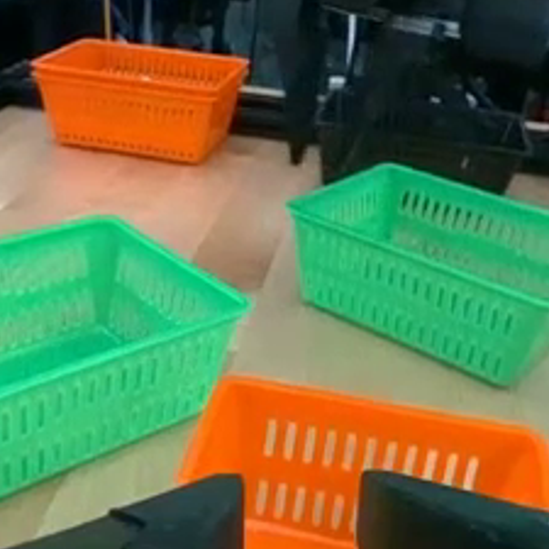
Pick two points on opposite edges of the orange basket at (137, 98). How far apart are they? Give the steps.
True size ≈ 16.1 cm
Opposite edges: (39, 87), (233, 113)
Size in the image = √((233 − 39)² + (113 − 87)²) = 196 px
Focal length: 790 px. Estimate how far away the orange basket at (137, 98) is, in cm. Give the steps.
Depth = focal length × true size / size in the image = 790 × 16.1 / 196 = 64.9 cm
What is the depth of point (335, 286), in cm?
44.1
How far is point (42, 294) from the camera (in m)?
0.390
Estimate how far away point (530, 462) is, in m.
0.264
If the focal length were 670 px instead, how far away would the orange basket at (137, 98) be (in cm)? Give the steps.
Depth = focal length × true size / size in the image = 670 × 16.1 / 196 = 55.0 cm
